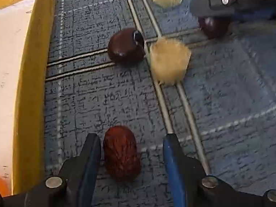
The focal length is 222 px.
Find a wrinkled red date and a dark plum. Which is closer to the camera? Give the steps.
Wrinkled red date: pixel (122, 157), depth ≈ 11.2 cm
Dark plum: pixel (212, 25), depth ≈ 15.6 cm
Compare the depths: 11.2 < 15.6
Answer: wrinkled red date
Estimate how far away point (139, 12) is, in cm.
20.2
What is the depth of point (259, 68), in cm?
15.0
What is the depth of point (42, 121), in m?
0.134
